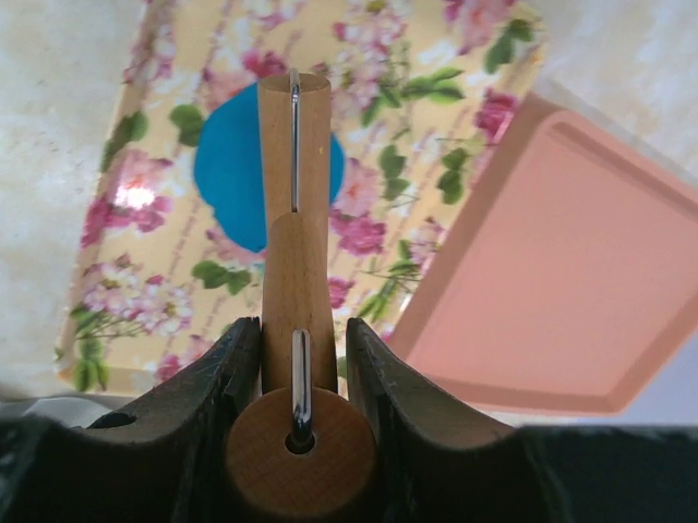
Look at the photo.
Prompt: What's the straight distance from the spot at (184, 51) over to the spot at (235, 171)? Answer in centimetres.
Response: 6.4 centimetres

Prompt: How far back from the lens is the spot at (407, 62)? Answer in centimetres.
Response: 26.7 centimetres

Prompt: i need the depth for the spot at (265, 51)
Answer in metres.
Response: 0.233 metres

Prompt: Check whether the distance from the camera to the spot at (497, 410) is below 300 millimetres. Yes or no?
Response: no

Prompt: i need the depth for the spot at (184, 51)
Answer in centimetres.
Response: 21.9 centimetres

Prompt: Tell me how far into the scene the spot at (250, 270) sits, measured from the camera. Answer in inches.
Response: 11.4 inches

